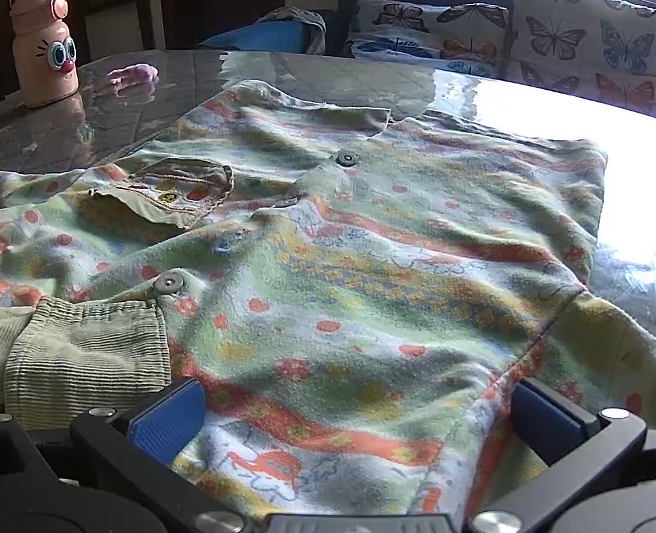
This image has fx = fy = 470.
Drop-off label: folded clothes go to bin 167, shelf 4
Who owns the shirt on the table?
Can't tell from the photo

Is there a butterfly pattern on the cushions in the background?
Yes, the cushions have butterflies printed on them.

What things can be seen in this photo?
A patterned shirt, a table, a bottle with a cartoon face, a small pink item, butterfly-print cushions and gripper fingers

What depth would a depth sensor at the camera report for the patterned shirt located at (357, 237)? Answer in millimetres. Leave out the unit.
242

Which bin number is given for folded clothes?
Bin 167

